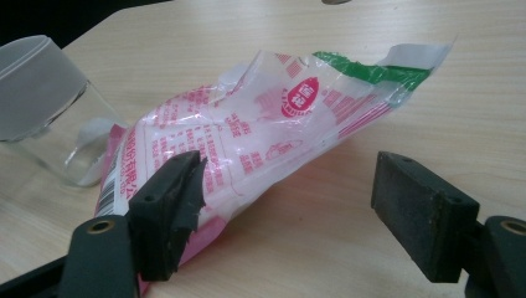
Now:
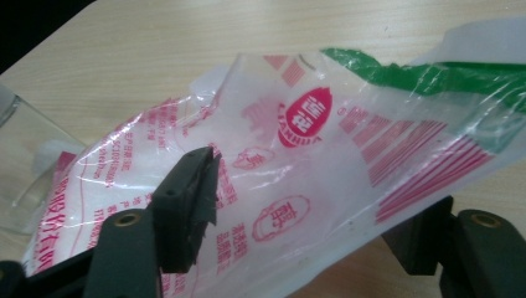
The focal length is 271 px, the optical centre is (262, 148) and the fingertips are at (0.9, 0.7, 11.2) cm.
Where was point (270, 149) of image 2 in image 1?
[275, 118]
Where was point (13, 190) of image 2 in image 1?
[61, 156]
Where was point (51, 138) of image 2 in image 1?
[98, 116]
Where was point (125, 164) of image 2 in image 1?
[172, 124]
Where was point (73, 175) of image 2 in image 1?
[139, 131]
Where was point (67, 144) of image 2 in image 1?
[112, 121]
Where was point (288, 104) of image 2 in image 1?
[289, 89]
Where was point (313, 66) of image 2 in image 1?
[307, 64]
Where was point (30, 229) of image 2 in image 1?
[86, 181]
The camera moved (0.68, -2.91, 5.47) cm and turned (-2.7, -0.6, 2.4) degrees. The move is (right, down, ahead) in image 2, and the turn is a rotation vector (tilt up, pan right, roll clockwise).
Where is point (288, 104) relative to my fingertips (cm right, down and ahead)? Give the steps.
Same point in image 1: (289, 89)
Lens distortion: small
Corrected for the turn = (289, 89) rotated by (2.7, 0.6, -2.4) degrees = (289, 74)
Disparity in y = 74 − 104 = -30 px
Pixels from centre = 74 − 148 = -74 px
Depth = (focal length × move down − pixels from centre × move ahead) ÷ disparity = (271 × (-2.91) − (-74) × 5.47) ÷ (-30) = (-788.61 − (-404.78)) ÷ (-30) = -383.83 ÷ (-30) = 12.8 cm
Right of the camera = (x − centre x) × depth ÷ focal length = (288 − 262) × 12.8 ÷ 271 = 1.2 cm
Down from the camera = (y − centre y) × depth ÷ focal length = (104 − 148) × 12.8 ÷ 271 = -2.1 cm
Offset = (right, down, depth) − fingertips = (1.2, -2.1, 12.8) − (0.9, 0.7, 11.2) = (0.3, -2.8, 1.6) cm
Between the fingers? no
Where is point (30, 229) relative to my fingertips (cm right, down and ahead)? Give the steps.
Same point in image 1: (86, 181)
Lens distortion: small
Corrected for the turn = (86, 181) rotated by (2.7, 0.6, -2.4) degrees = (92, 175)
Disparity in x = 92 − 30 = 62 px
Pixels from centre = 92 − 262 = -170 px
Depth = (focal length × move right − pixels from centre × move ahead) ÷ disparity = (271 × 0.68 − (-170) × 5.47) ÷ 62 = (184.28 − (-929.9)) ÷ 62 = 1114.18 ÷ 62 = 18.0 cm
Right of the camera ≈ -15.6 cm
Down from the camera ≈ 5.4 cm
Offset = (right, down, depth) − fingertips = (-15.6, 5.4, 18.0) − (0.9, 0.7, 11.2) = (-16.5, 4.7, 6.8) cm
Between the fingers? no
